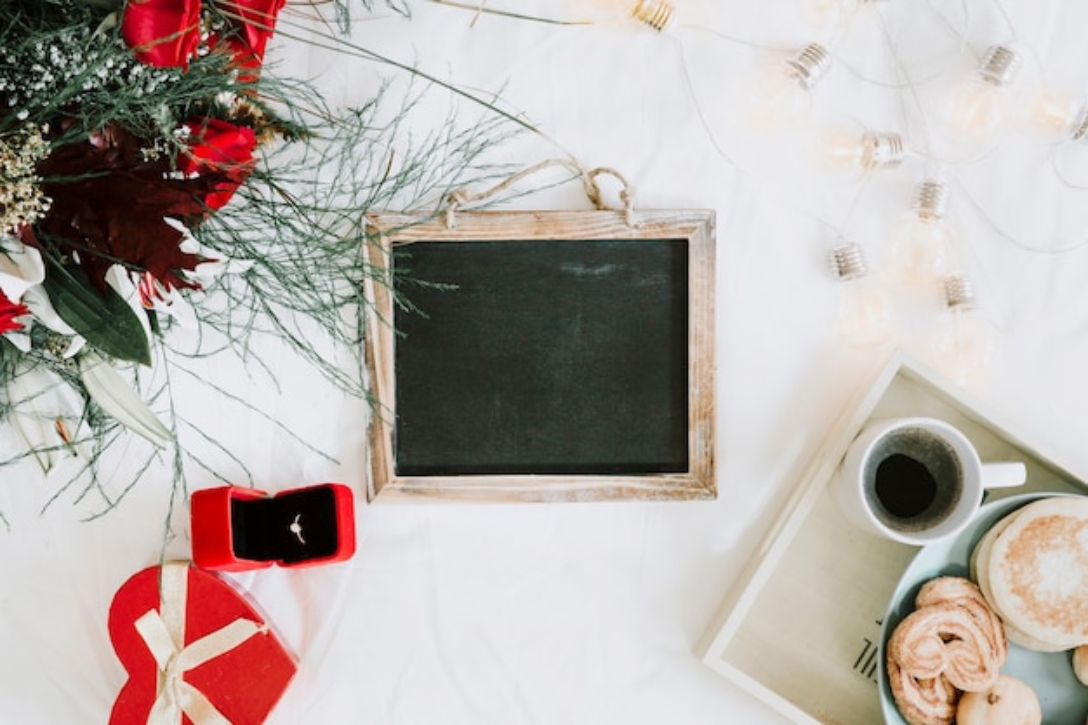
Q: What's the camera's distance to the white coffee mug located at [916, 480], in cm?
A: ~89.7cm
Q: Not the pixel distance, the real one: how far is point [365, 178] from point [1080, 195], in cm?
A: ~45.5cm
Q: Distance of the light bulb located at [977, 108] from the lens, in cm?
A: ~92.1cm
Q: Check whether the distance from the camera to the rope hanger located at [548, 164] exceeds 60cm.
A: yes
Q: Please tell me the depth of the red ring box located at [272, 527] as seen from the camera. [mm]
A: ~927mm
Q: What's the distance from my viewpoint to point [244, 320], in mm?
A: ~939mm
